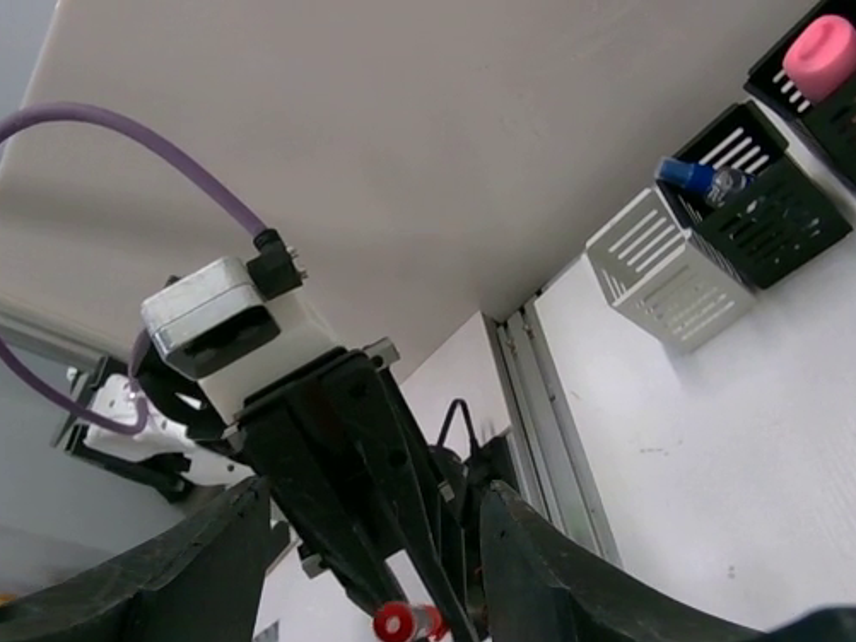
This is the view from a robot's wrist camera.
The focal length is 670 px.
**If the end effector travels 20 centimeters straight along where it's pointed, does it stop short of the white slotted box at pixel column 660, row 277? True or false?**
true

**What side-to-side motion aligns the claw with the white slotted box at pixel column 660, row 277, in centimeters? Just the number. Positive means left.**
-20.3

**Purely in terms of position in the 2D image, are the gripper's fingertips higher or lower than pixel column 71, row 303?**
lower

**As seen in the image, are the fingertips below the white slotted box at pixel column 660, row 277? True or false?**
true

